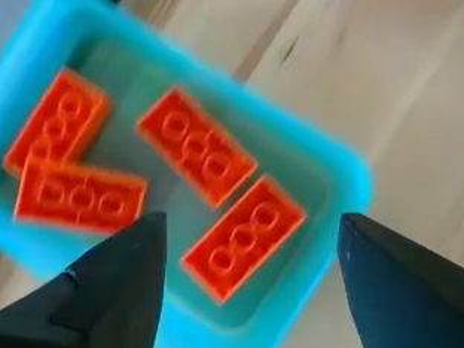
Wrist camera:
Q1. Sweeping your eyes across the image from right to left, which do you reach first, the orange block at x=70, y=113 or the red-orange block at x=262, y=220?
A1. the red-orange block

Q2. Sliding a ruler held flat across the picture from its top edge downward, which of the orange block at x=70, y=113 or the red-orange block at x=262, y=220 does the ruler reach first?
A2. the orange block

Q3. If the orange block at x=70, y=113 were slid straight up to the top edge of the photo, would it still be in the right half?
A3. no

